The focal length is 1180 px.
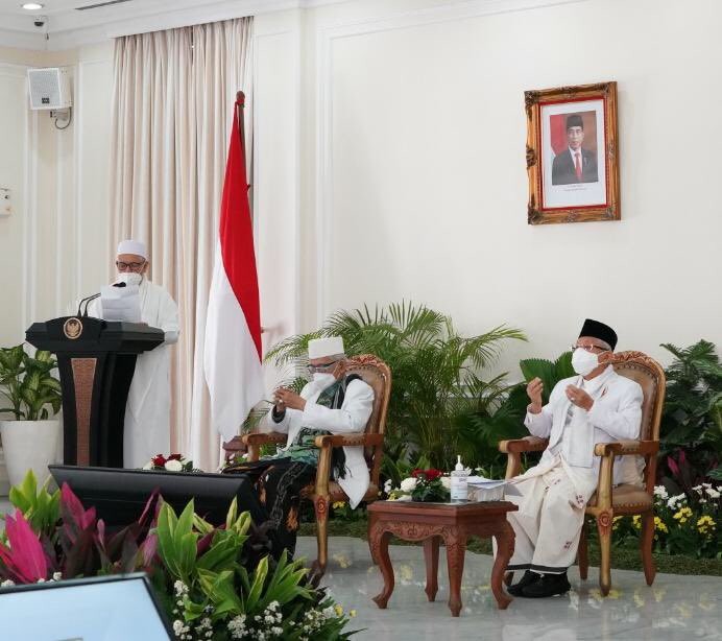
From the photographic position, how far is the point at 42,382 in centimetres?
914

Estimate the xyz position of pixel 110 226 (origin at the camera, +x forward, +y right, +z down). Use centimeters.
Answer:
(931, -199, -75)

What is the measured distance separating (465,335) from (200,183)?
8.10ft

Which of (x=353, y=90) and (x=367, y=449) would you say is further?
(x=353, y=90)

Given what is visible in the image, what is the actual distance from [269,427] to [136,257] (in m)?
1.88

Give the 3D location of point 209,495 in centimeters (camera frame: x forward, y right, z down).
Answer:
(237, -31, 35)

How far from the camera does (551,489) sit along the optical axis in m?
5.46

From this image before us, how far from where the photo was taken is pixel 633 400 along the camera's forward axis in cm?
561

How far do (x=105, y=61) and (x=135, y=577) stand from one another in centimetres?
906

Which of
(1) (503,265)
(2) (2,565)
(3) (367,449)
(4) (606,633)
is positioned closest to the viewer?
(2) (2,565)

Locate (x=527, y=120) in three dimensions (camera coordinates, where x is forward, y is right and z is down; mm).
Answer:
(7633, 1080, -1297)

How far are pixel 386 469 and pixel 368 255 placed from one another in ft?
5.08

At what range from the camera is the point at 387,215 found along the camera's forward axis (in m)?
8.20

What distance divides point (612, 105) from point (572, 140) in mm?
345

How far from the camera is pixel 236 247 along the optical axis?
26.8 feet

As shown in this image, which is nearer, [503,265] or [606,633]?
[606,633]

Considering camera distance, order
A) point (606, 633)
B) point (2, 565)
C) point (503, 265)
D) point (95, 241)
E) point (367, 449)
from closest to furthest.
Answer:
point (2, 565) → point (606, 633) → point (367, 449) → point (503, 265) → point (95, 241)

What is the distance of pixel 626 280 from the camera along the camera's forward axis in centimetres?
728

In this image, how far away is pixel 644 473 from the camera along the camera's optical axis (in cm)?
583

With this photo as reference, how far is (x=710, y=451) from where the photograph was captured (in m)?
6.81

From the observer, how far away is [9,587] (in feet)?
3.18

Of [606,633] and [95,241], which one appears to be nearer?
[606,633]

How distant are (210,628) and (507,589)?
3.59m
